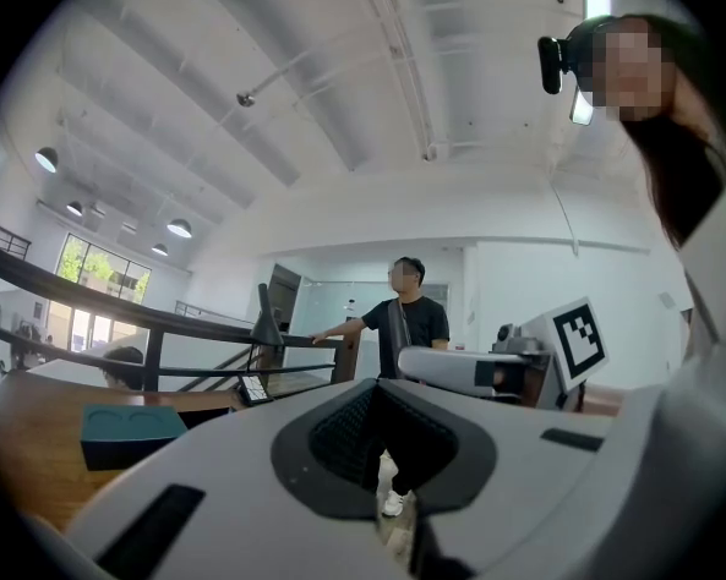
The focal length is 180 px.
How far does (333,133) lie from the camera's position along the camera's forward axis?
2138 millimetres

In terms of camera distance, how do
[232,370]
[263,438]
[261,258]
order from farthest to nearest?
[261,258] → [232,370] → [263,438]

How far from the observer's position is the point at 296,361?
3.852 metres

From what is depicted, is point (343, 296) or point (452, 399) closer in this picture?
point (452, 399)

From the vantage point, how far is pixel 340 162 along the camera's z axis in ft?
8.250

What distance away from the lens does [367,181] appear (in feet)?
8.082

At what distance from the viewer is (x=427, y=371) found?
0.129 meters

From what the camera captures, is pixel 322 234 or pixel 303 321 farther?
pixel 303 321

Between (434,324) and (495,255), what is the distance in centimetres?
116.8

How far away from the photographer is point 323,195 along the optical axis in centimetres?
275.3

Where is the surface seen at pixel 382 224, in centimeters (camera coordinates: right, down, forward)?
(22.9, -77.9, 211.5)

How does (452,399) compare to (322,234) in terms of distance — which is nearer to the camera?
(452,399)

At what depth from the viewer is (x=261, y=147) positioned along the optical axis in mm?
2506

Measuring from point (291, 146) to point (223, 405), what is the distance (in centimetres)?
350.0

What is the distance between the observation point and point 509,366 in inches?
4.48

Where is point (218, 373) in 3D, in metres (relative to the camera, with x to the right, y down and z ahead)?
(-0.696, 0.400, 0.720)

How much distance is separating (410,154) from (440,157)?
19.03 inches

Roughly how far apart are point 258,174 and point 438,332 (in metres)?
4.037

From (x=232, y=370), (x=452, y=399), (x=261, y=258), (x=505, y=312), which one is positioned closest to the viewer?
(x=452, y=399)

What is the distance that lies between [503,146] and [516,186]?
2.099ft

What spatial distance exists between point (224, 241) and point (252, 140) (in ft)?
8.060

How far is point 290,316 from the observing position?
4233mm

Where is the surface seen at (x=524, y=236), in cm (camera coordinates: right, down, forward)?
(158.2, -53.0, 142.0)
